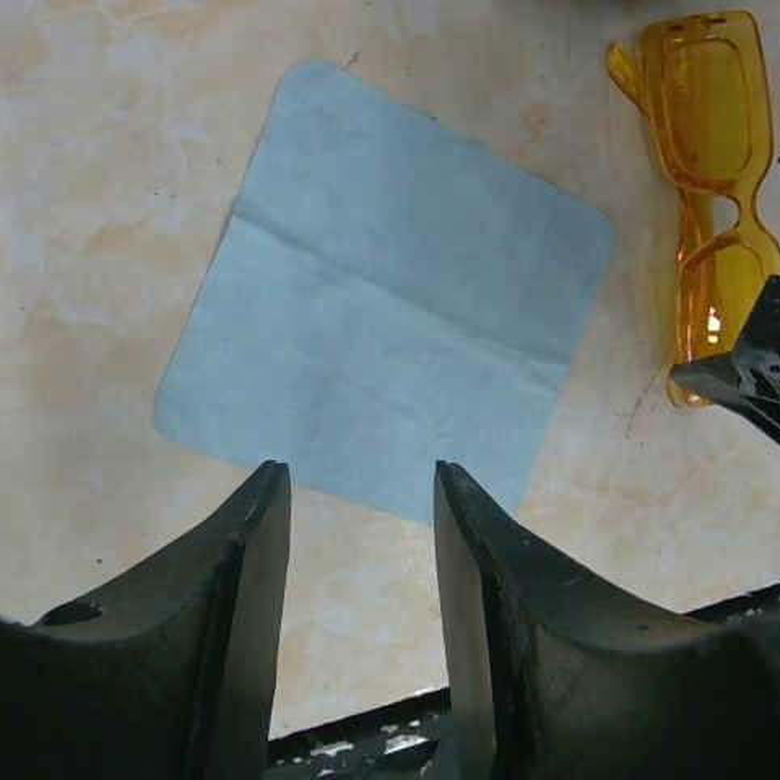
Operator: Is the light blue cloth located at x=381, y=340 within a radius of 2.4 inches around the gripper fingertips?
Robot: no
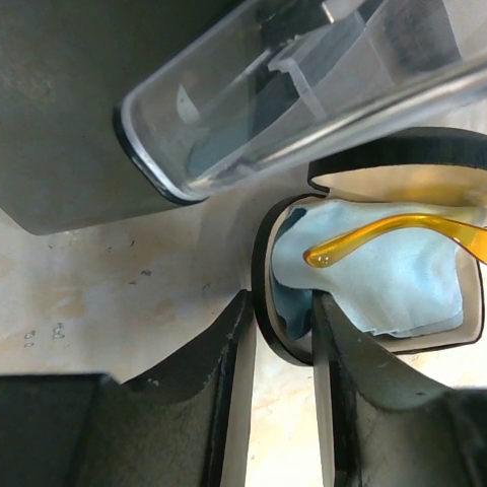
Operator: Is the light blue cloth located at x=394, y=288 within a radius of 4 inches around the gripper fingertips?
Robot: yes
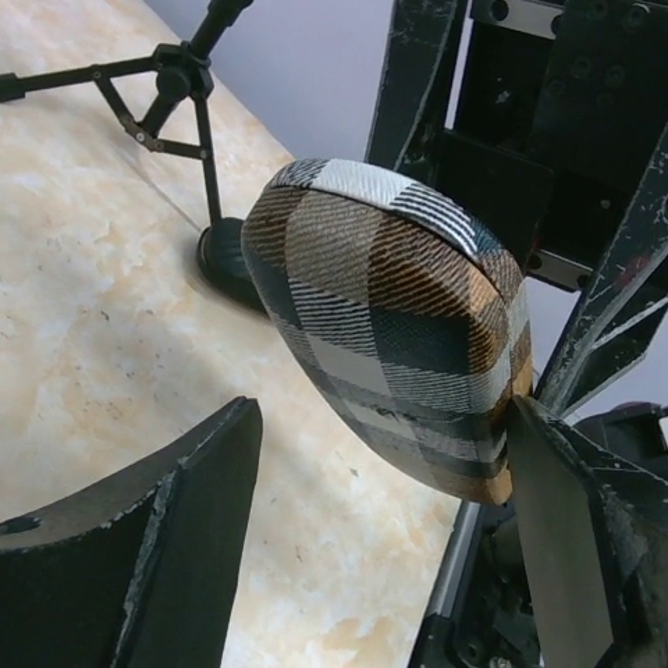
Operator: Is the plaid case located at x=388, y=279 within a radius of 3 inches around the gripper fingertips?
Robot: yes
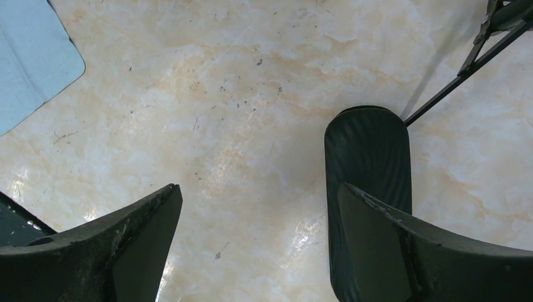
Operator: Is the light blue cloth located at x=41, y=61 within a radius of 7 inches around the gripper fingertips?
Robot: no
